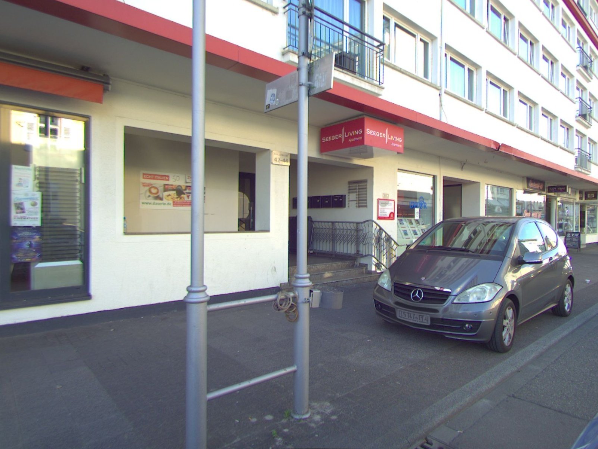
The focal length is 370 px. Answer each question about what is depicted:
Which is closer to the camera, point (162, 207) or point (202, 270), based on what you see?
point (202, 270)

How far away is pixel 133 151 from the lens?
24.4ft

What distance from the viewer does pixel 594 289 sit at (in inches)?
313

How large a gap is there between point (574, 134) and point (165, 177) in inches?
894

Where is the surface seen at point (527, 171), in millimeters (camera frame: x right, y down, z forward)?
(9366, -2066, 14696)

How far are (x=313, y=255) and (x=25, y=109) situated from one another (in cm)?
673

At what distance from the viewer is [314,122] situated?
9.01ft

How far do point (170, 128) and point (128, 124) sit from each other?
610mm

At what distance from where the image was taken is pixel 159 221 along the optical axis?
7.74m

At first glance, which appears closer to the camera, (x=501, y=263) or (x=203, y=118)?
(x=203, y=118)

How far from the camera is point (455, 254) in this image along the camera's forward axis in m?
4.74

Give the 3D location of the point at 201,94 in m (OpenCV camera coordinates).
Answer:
(-0.57, -0.73, 2.19)

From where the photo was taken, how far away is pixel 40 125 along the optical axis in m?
9.45

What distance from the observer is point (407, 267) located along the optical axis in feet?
16.2

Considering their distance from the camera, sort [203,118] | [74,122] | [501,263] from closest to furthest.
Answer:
[203,118]
[501,263]
[74,122]

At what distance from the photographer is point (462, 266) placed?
447cm

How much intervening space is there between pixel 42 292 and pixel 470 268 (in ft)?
17.6

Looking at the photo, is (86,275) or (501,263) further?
(86,275)

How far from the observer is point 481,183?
12.8m

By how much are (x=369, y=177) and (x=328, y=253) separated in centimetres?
239

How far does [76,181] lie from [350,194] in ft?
20.2

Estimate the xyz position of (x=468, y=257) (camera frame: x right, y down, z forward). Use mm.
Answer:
(2108, 400, 4508)

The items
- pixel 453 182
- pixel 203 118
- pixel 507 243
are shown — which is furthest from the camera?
pixel 453 182
